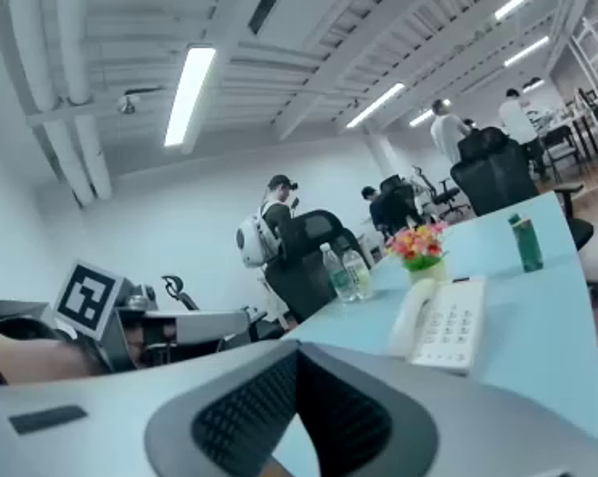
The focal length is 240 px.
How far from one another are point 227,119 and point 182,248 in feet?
6.280

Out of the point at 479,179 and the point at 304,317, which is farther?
the point at 479,179

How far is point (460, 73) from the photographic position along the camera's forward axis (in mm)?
3717

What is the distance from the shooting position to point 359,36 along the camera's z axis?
2.315 metres

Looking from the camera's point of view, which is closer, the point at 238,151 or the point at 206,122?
the point at 206,122

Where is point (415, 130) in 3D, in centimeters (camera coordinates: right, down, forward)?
(262.1, -238.6, 480.3)

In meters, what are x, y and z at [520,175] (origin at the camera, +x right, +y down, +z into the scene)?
(1.375, -0.363, 1.161)

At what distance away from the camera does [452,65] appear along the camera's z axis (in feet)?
12.261

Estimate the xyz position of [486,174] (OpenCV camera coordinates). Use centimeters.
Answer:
(117.0, -38.3, 125.6)

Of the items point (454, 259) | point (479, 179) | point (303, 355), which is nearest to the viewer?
point (303, 355)

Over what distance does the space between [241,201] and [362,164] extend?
2.554m

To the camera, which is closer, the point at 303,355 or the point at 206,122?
the point at 303,355

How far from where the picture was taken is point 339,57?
260.7cm

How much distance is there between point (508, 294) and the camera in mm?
410

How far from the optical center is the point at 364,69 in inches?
130.03

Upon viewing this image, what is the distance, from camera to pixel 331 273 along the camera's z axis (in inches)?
34.81

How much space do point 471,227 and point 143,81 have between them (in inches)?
113.70

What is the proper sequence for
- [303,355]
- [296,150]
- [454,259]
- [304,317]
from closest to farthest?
[303,355], [454,259], [304,317], [296,150]

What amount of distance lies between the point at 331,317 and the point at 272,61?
289.4 centimetres

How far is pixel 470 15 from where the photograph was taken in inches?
91.94

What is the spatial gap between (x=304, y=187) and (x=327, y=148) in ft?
3.309

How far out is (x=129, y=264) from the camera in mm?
2522

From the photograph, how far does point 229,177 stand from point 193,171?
0.497 metres
